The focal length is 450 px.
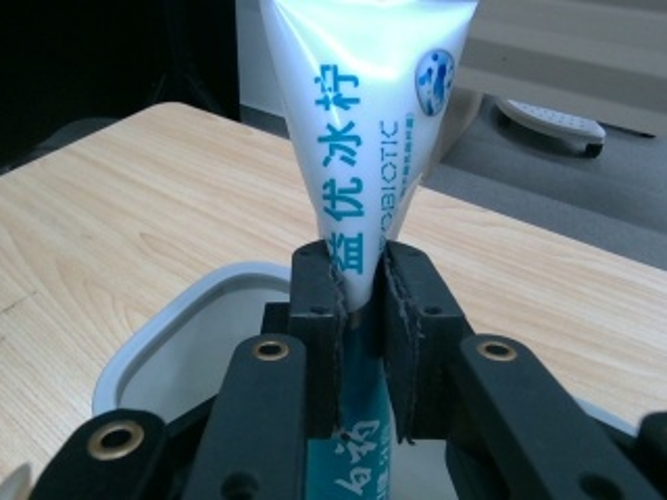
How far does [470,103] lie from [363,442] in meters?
1.746

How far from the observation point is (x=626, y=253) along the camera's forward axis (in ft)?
4.140

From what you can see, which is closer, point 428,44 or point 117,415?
point 117,415

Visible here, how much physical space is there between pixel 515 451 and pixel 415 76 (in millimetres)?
63

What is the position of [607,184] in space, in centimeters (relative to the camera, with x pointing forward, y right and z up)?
(151.8, 90.0, 21.6)

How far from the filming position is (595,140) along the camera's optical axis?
160.3 cm

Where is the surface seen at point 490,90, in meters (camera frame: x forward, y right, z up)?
(1.252, 0.429, 0.436)

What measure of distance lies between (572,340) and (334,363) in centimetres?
25.7

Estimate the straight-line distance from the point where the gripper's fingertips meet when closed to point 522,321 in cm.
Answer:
21.9

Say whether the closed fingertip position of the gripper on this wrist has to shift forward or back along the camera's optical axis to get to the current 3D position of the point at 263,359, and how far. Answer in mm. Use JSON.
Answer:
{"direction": "back", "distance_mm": 45}

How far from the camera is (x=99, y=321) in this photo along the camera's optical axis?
27.5 centimetres

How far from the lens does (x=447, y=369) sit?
7.5cm

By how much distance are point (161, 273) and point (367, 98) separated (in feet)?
0.860

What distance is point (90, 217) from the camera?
1.148ft

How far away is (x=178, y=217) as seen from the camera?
356 mm

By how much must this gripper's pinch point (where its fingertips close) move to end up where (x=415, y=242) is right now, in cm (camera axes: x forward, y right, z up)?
(23.5, 5.8, 1.2)

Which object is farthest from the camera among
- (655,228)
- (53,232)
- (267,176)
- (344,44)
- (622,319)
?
(655,228)

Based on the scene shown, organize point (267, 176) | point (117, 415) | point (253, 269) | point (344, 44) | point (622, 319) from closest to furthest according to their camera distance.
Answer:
point (117, 415), point (344, 44), point (253, 269), point (622, 319), point (267, 176)

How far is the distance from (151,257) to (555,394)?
306 mm

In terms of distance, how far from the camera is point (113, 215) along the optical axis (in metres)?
0.353

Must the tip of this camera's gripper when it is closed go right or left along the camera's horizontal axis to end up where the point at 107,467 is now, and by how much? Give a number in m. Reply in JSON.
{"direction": "left", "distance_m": 0.031}

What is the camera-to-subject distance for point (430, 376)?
3.01 inches

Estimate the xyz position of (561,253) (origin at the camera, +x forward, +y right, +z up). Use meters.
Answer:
(0.346, 0.171, -0.002)

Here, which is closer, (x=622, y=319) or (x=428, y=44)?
(x=428, y=44)

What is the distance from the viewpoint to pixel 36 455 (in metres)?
0.213

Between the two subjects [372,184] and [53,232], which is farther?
[53,232]

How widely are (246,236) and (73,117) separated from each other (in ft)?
4.588
